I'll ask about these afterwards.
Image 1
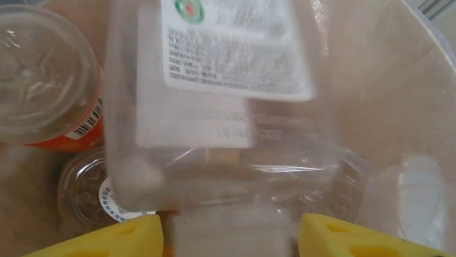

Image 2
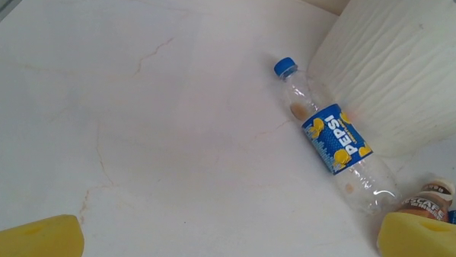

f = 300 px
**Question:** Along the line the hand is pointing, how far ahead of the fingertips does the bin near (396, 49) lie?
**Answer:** 9.7 inches.

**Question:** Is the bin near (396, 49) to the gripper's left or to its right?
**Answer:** Right.

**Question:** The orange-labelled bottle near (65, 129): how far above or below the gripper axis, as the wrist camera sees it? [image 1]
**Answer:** 0.4 inches up.

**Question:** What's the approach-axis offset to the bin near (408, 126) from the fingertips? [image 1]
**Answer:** 3.7 inches.

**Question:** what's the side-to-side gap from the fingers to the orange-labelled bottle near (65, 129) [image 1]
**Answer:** 2.9 inches left.

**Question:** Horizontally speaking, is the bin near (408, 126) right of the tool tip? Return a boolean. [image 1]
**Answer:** True

